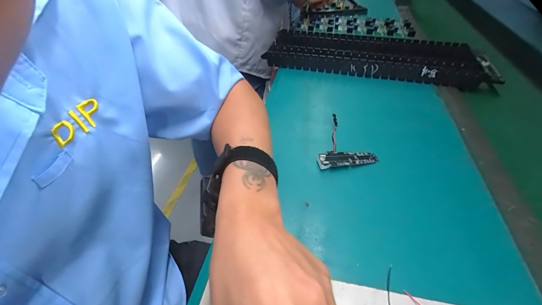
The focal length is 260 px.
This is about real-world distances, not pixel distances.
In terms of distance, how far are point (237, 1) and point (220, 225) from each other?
518 mm

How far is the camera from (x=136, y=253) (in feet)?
1.007

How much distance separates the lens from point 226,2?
553 mm

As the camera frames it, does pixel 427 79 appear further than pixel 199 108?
Yes

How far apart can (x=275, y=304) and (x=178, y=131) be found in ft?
0.783

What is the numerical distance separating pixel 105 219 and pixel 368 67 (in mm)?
474

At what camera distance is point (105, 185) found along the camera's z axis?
0.257 m

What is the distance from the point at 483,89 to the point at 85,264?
665 mm

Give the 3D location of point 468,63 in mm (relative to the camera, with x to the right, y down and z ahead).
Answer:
(361, -163, 468)

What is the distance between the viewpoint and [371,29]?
62.5 cm

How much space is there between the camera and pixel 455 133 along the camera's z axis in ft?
1.213

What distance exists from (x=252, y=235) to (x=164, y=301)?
11.84 inches

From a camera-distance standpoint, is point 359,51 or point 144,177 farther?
point 359,51

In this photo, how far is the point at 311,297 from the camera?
0.155 metres

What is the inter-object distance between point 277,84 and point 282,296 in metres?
0.416

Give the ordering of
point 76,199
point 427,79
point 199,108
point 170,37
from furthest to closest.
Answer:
point 427,79 > point 199,108 > point 170,37 > point 76,199

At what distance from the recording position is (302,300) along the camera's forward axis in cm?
15.2

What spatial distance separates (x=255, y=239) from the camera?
0.183m

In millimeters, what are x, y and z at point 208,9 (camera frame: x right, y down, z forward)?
(-138, -320, 569)

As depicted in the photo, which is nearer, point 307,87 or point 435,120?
point 435,120

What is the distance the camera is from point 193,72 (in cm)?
28.9

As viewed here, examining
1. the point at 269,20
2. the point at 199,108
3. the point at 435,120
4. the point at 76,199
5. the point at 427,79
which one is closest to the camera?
the point at 76,199

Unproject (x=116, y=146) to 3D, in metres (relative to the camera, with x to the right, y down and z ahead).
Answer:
(-0.154, -0.006, 0.254)
